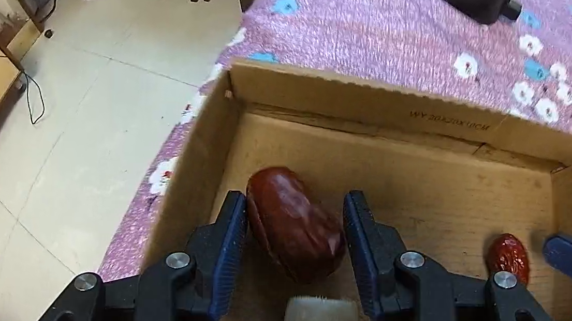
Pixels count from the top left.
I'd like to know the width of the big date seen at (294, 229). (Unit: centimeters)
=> Probably around 2.5 centimeters.
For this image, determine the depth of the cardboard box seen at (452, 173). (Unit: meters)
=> Estimated at 0.146 meters.
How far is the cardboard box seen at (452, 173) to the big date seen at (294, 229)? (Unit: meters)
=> Somewhere around 0.093 meters.
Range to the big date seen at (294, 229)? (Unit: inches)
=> That's 3.9 inches.
